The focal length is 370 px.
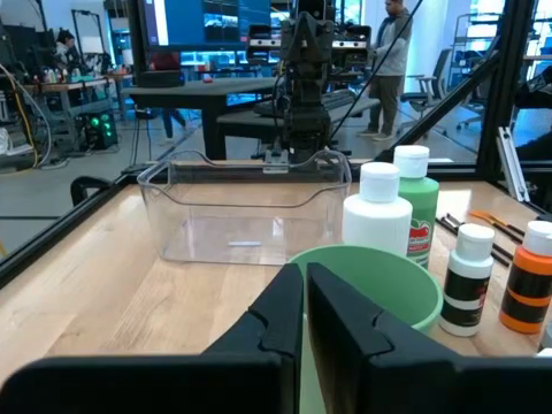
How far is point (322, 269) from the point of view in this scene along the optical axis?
10.0cm

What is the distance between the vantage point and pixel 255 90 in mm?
1314

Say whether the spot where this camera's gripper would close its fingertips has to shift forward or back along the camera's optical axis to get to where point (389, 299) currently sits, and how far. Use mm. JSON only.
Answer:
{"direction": "forward", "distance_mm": 119}

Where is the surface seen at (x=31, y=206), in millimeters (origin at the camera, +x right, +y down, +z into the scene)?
(-2098, -5, 3108)

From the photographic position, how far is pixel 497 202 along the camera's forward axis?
2.157ft

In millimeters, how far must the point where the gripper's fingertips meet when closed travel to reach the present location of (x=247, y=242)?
358

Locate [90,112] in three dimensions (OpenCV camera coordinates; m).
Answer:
(-2.421, -1.235, 4.762)

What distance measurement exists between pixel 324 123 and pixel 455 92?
250mm

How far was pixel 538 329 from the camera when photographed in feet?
1.14

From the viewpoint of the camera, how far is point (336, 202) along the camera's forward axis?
1.490 feet

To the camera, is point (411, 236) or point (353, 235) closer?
point (353, 235)

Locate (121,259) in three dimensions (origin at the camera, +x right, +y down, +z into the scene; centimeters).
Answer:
(-20.8, 7.0, 49.1)

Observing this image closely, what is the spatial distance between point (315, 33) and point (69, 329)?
18.36 inches

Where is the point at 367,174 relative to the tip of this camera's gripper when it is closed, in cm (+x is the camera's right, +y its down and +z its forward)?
(5.8, -4.4, 15.7)

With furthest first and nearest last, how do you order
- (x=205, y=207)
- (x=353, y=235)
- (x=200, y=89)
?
(x=200, y=89)
(x=205, y=207)
(x=353, y=235)

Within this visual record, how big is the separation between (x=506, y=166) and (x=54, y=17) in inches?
221.07

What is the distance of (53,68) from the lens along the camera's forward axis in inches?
173.20

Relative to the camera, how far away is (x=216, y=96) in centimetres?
122.1

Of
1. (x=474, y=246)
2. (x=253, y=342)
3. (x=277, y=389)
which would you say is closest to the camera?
(x=277, y=389)

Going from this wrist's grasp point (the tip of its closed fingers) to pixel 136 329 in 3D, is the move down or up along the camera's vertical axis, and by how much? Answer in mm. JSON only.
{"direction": "down", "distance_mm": 101}

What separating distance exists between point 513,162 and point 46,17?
5591 millimetres

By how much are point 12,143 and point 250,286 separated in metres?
5.39

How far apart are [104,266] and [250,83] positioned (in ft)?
3.57

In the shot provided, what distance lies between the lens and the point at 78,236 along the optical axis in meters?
0.56

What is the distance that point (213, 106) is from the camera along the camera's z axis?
1241 mm

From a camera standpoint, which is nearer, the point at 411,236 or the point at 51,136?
the point at 411,236

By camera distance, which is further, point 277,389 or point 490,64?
point 490,64
